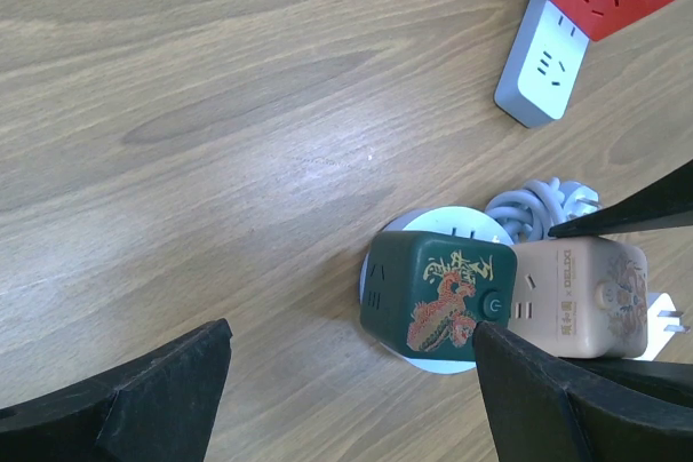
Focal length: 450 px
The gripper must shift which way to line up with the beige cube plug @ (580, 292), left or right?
Right, that's it.
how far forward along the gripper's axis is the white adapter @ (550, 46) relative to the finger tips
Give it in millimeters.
229 mm from the fingertips.
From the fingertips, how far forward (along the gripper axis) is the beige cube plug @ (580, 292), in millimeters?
About 39 mm, forward only.
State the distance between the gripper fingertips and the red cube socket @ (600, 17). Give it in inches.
Looks like 11.3 in.
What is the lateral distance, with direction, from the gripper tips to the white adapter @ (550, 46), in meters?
Looks like 0.129 m right.
